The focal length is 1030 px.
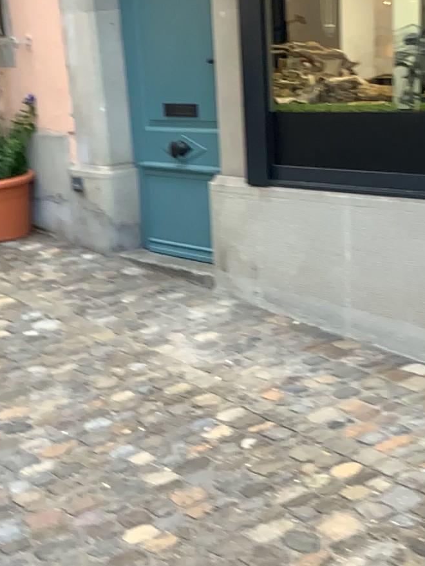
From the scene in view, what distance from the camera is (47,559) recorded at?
2696 mm

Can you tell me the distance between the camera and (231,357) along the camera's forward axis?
4101 mm

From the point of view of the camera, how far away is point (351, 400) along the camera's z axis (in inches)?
143

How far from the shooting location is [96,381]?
12.8 feet

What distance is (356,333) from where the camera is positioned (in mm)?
4209

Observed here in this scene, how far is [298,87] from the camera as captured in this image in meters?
4.56

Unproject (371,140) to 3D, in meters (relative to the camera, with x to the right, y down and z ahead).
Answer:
(0.62, -0.56, 4.13)

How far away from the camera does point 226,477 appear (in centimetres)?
310

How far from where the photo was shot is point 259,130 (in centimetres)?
466

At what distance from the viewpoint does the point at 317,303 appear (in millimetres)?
4397
